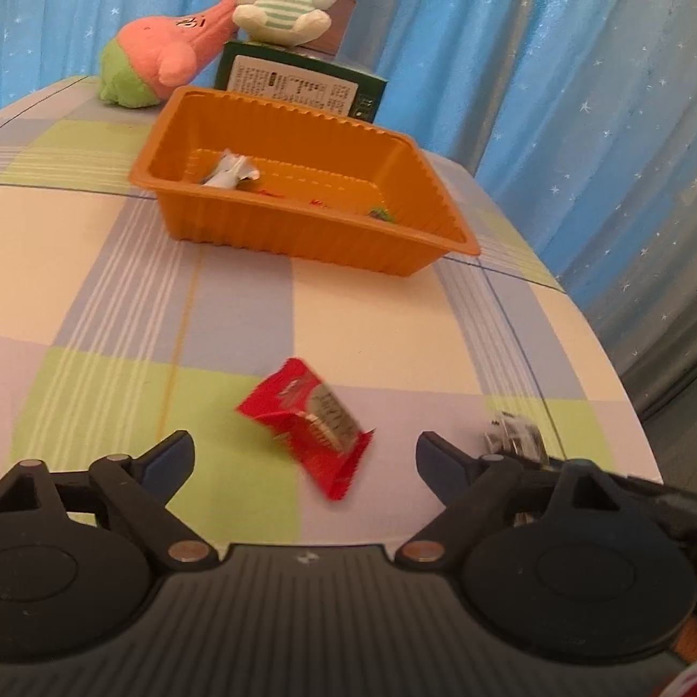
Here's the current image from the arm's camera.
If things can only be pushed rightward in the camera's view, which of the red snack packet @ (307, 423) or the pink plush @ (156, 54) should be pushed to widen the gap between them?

the red snack packet

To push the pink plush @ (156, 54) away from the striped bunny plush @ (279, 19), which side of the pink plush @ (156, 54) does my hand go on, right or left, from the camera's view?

right

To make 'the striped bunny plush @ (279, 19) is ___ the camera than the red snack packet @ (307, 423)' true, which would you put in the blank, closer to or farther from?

farther from

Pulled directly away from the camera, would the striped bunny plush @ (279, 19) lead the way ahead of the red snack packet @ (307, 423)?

yes

